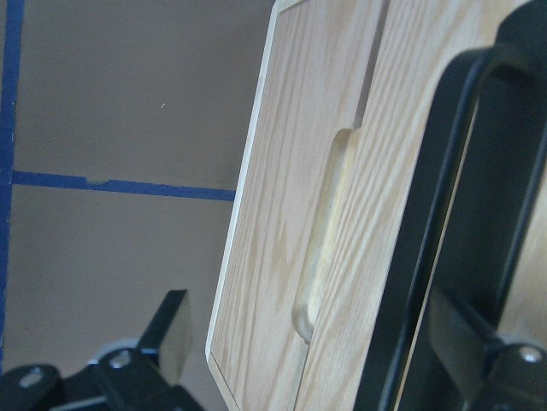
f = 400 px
Distance (the long black metal bar handle at (414, 257), the point at (305, 367)) - 0.13 meters.
estimated depth of the long black metal bar handle at (414, 257) - 0.13 meters.
depth of the point at (305, 367) - 0.23 meters.
farther one between the point at (40, 159) and the point at (444, 206) - The point at (40, 159).
estimated depth of the point at (11, 294) - 0.31 meters.
the point at (10, 302) distance from viewpoint - 0.31 meters.
